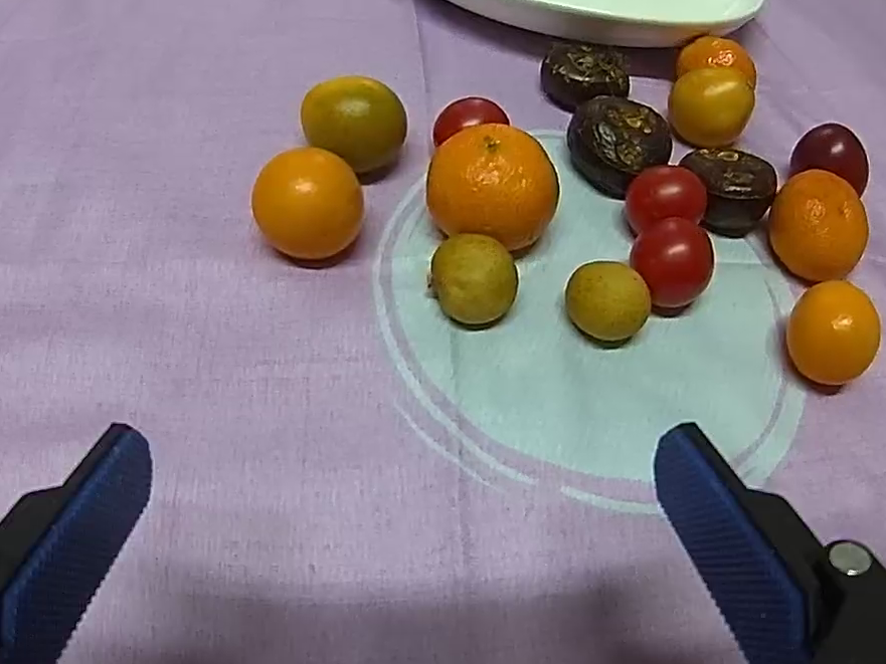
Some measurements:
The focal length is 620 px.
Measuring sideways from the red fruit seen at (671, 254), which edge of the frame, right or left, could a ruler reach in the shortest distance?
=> right
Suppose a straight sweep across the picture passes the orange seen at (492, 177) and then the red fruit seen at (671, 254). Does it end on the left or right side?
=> right
